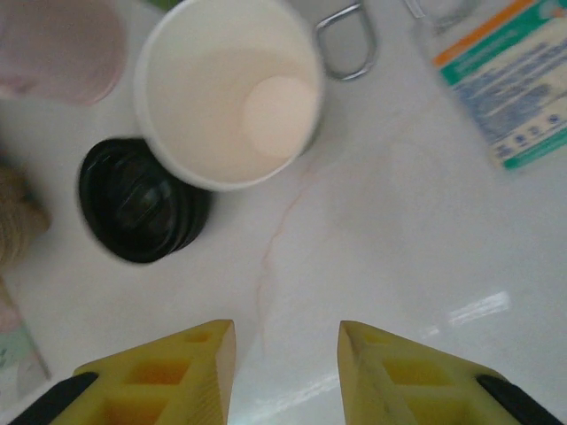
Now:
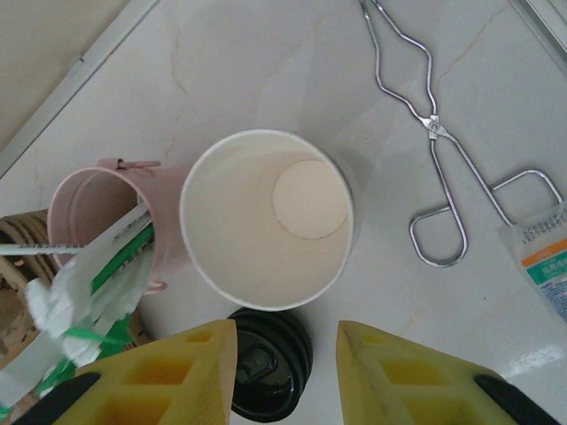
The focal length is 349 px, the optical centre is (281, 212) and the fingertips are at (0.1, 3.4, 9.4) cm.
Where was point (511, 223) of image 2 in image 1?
[421, 17]
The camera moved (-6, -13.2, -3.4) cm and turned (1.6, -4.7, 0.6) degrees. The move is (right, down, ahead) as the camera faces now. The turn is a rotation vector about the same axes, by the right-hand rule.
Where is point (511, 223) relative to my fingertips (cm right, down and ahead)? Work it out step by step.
Same point in image 1: (421, 17)
Lens distortion: small
Without the rotation = (421, 17) rotated by (-1.6, 4.7, -0.6) degrees = (451, 21)
Shift in y = 21 - 223 = -202 px
Pixels from centre = 21 - 212 = -191 px
Depth = (focal length * move down - pixels from centre * move ahead) / shift = (349 * (-13.2) - (-191) * (-3.4)) / (-202) = (-4606.8 - 649.4) / (-202) = -5256.2 / (-202) = 26.0 cm
Right of the camera ~ 17.3 cm
Down from the camera ~ 0.8 cm
From the fingertips = (right, down, depth) - fingertips = (17.3, 0.8, 26.0) - (0.1, 3.4, 9.4) = (17.2, -2.6, 16.6) cm
Between the fingers? no
